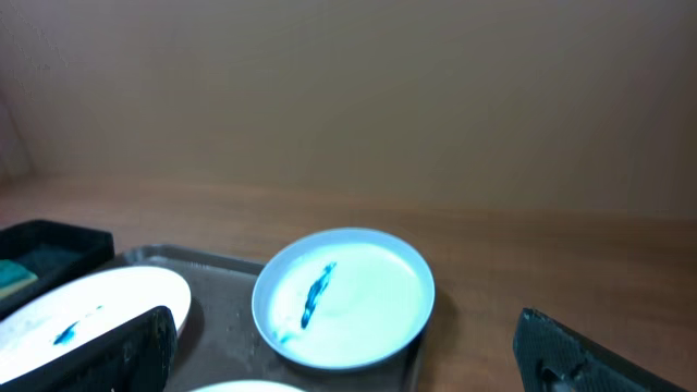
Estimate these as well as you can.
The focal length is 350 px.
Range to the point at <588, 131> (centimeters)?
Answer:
51.4 centimeters
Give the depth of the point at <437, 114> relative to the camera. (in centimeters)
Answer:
56.0 centimeters
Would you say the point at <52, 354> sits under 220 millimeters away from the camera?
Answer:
No
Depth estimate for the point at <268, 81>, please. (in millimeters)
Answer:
611 millimeters
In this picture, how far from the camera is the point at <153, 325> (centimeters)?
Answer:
8.4 centimeters
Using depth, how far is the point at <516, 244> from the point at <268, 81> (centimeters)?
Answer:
47.2 centimeters
